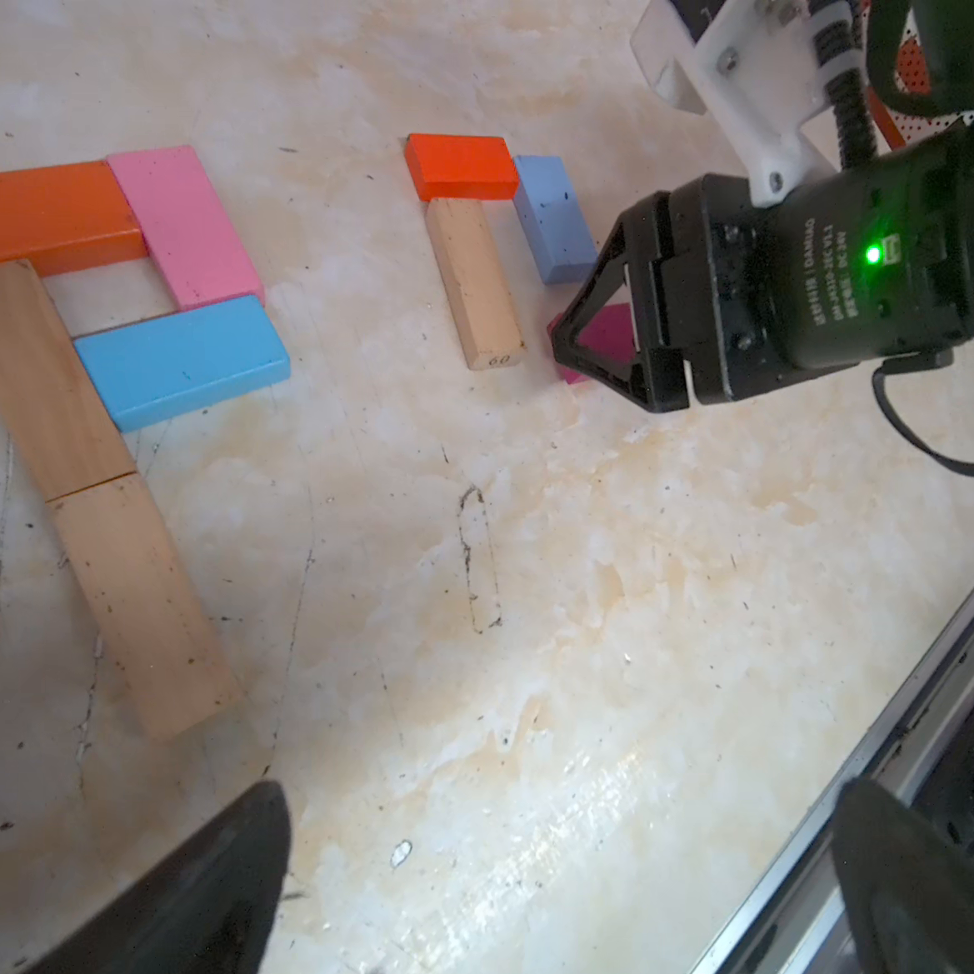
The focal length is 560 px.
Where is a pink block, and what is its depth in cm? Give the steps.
Location: (185, 226)
Endpoints: (147, 150), (222, 301)
Apparent size = √((222 − 147)² + (301 − 150)²) = 169 px
True size ≈ 6.0 cm
Depth = focal length × true size ÷ apparent size = 560 × 6.0 ÷ 169 = 19.9 cm
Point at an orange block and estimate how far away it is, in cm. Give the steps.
Location: (12, 217)
Endpoints: (7, 173), (17, 260)
Apparent size = √((17 − 7)² + (260 − 173)²) = 88 px
True size ≈ 3.0 cm
Depth = focal length × true size ÷ apparent size = 560 × 3.0 ÷ 88 = 19.1 cm
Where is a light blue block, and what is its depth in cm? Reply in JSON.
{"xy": [180, 360], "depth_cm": 19.2}
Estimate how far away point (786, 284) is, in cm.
17.5
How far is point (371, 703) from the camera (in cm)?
20.1
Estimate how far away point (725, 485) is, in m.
0.301
